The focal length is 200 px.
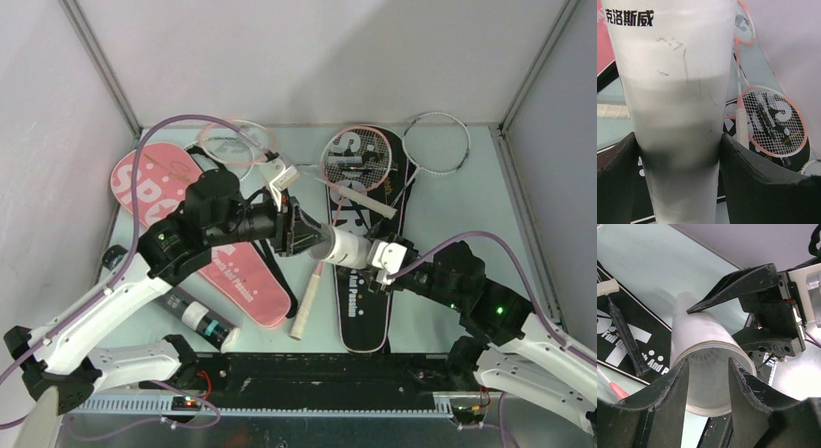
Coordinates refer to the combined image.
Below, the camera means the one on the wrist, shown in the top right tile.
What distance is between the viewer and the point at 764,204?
72mm

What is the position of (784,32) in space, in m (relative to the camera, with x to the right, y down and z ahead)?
(0.238, -0.257, 0.683)

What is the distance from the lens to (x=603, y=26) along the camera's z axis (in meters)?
0.383

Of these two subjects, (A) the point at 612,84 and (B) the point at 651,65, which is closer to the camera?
(B) the point at 651,65

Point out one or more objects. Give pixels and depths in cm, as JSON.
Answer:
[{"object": "tube", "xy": [677, 93], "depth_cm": 9.1}]

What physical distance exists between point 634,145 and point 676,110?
0.047m

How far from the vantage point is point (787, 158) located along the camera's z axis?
544 millimetres

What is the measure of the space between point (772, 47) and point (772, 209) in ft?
2.382

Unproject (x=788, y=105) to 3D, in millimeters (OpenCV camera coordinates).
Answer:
(237, -20, 646)

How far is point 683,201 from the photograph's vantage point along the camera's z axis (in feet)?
0.462

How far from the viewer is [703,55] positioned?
86mm

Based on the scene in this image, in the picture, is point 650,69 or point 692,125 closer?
point 650,69

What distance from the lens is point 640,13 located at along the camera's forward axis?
7.0cm

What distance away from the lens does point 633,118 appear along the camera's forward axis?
0.352 feet

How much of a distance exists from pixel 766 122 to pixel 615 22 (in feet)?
1.727

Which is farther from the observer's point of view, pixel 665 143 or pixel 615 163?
pixel 665 143

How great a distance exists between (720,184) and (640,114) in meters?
0.349

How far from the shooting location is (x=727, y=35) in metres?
0.091
